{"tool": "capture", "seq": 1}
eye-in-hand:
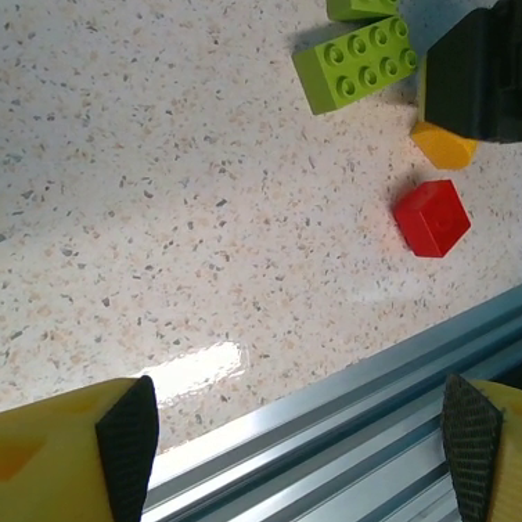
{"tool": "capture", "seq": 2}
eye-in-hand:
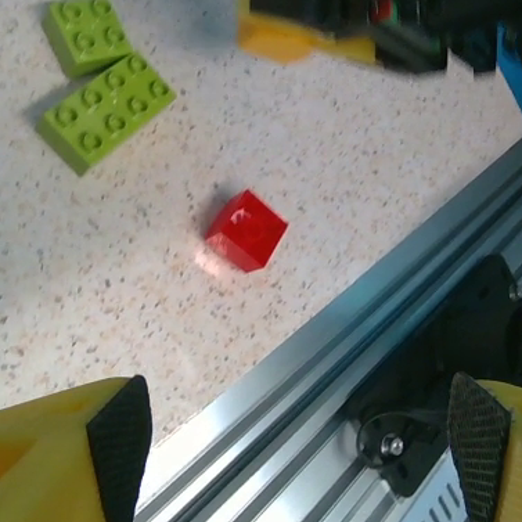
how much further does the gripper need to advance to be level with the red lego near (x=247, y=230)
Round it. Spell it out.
eighteen centimetres
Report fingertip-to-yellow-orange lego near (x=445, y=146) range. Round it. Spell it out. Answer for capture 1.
twenty-four centimetres
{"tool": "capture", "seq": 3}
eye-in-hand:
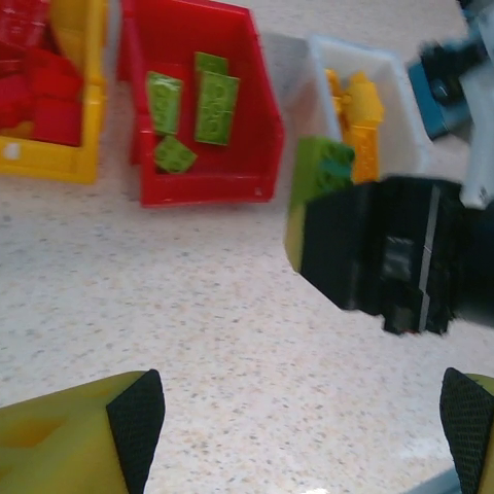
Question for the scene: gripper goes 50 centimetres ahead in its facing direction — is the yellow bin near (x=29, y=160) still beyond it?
no
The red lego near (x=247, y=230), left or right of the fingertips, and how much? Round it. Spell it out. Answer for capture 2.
three centimetres left
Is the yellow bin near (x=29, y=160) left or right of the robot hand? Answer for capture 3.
left
